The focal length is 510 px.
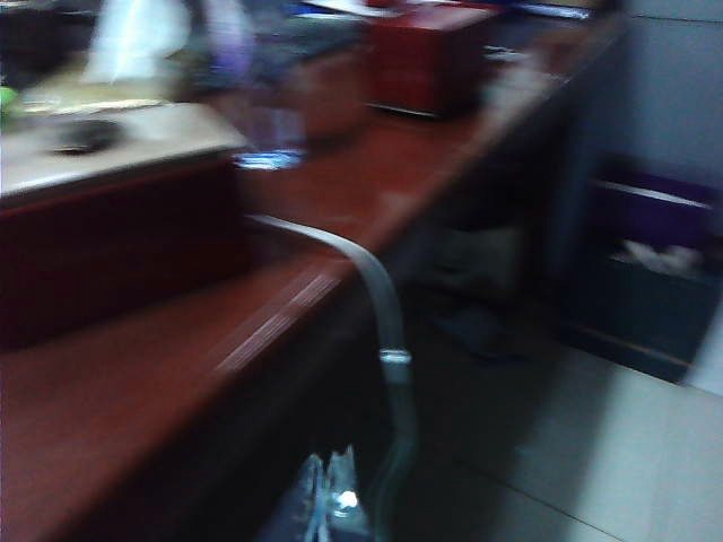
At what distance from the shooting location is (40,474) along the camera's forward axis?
0.22 m

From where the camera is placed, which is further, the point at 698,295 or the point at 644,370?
the point at 644,370

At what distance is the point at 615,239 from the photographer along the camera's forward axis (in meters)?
1.28

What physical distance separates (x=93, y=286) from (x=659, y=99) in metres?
1.28

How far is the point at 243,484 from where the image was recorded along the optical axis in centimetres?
29.9

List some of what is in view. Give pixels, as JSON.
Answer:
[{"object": "pale cable", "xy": [384, 328]}]

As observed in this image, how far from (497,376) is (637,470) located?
13.54 inches

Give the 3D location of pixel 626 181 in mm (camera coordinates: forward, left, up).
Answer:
(1257, -629, 214)

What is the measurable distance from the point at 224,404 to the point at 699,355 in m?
1.25

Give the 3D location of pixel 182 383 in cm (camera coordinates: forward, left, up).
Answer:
(26.8, 9.6, -5.9)

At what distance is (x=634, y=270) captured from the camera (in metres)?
1.19

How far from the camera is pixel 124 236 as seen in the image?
11.46 inches

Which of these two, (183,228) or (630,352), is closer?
(183,228)

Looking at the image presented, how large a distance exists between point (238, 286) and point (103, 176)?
0.339 feet

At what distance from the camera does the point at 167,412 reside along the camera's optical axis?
0.25 meters

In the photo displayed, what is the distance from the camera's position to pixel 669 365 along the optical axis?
4.036 ft

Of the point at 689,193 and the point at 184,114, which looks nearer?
the point at 184,114

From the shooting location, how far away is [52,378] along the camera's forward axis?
270mm
